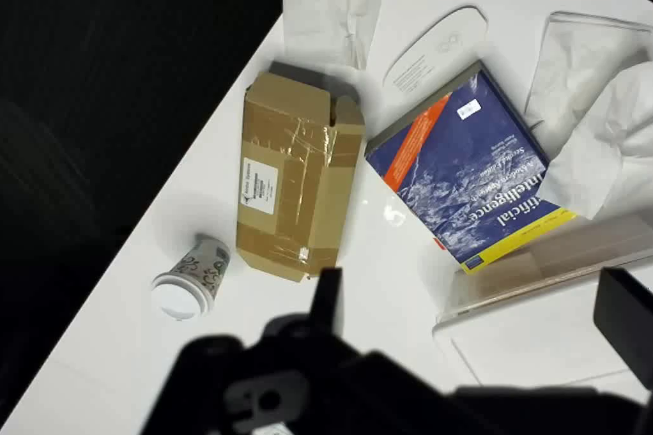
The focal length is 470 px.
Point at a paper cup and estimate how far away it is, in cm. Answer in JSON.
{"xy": [184, 286], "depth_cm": 67.0}
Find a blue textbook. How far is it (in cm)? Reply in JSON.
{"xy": [457, 155], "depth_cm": 60.3}
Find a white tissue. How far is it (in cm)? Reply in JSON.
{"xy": [604, 165], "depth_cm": 58.3}
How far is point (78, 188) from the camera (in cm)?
177.6
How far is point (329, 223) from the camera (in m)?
0.664
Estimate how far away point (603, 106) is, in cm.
55.5
